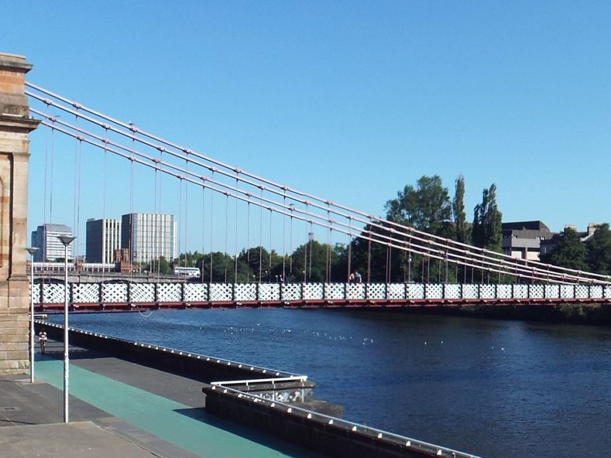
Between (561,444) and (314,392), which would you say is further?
(314,392)

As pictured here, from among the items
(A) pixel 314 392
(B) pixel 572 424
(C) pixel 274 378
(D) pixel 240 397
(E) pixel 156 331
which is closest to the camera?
(D) pixel 240 397

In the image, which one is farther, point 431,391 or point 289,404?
point 431,391

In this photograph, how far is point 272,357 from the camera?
166ft

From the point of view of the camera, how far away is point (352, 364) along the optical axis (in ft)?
159

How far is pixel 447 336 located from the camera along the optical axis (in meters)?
68.2

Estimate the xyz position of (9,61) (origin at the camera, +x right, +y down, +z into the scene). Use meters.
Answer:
(-8.13, -4.61, 27.95)

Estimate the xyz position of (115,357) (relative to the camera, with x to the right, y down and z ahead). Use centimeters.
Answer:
(-673, 459, 3601)

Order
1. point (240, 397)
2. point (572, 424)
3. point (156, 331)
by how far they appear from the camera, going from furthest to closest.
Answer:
1. point (156, 331)
2. point (572, 424)
3. point (240, 397)

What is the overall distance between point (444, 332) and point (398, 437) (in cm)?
5575

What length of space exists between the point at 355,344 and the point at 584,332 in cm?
1924

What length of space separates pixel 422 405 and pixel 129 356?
10.5 meters

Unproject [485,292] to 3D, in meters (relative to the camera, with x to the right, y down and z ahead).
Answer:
(7.63, 2.71, 42.58)

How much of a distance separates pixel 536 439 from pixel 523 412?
15.7 ft

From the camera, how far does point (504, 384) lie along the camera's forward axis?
4110 cm

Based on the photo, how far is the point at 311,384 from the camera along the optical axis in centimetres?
2533

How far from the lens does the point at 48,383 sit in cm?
2720

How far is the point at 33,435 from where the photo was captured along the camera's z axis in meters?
19.2

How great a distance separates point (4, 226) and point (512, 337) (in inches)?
1786

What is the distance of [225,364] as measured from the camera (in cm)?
2911

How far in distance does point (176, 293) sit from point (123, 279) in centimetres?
1733

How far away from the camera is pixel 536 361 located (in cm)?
5021
